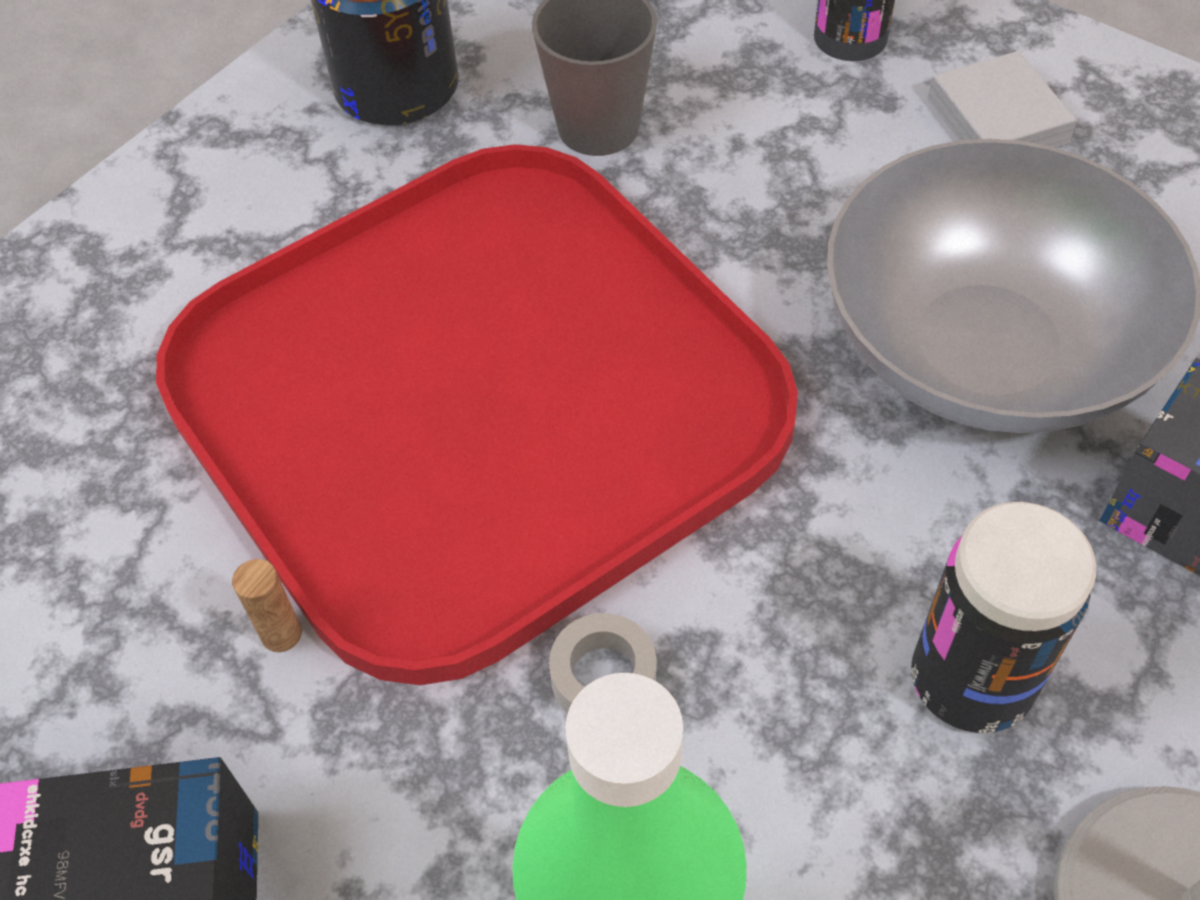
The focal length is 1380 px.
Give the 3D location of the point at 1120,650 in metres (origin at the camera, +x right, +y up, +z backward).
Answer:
(0.259, -0.100, -0.688)

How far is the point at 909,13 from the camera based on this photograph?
3.149ft

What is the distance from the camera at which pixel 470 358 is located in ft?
2.619

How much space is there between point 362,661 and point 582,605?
11.4 centimetres

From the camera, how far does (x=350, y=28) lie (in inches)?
33.14

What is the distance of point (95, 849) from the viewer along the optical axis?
0.573 m

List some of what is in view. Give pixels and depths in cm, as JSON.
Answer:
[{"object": "jar", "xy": [1002, 616], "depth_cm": 57.1}, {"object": "cup", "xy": [595, 89], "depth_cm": 83.4}]

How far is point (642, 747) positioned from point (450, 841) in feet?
1.059

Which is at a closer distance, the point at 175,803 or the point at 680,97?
the point at 175,803

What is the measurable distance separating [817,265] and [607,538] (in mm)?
229

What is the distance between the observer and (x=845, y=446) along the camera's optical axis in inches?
29.94

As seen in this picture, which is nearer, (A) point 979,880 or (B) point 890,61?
(A) point 979,880

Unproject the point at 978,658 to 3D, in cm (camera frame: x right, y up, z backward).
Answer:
(16.5, -9.1, -60.2)

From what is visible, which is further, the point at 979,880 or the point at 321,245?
the point at 321,245

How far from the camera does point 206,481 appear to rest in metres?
0.760

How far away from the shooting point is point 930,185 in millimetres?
810

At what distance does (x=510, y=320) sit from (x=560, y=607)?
7.79 inches

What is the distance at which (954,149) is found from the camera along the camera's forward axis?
2.620 ft
